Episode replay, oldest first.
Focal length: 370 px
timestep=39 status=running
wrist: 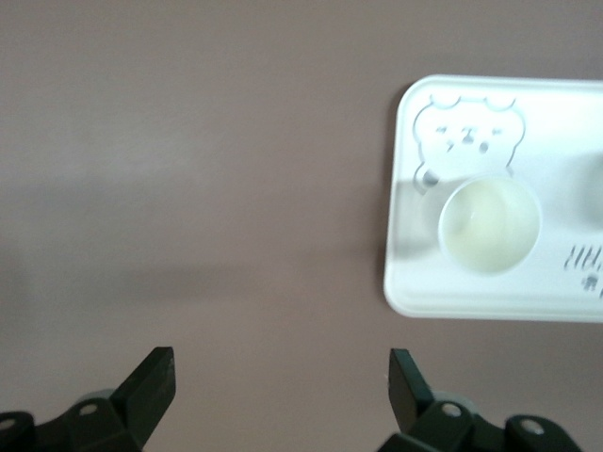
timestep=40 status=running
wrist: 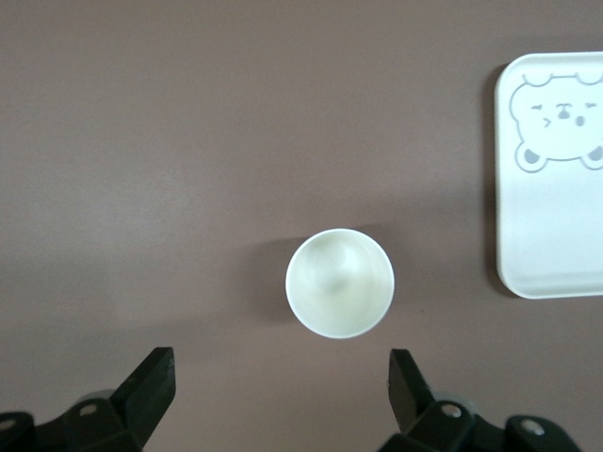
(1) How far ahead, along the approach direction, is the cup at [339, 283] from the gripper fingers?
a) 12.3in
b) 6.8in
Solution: b
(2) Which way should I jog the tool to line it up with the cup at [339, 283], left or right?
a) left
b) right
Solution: b
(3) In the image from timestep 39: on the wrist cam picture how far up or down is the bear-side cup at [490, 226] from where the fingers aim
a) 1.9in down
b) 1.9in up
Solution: b
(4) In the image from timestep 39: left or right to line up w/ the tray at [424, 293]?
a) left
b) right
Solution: b
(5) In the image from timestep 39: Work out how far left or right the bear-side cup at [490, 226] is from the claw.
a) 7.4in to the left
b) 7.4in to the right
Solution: b
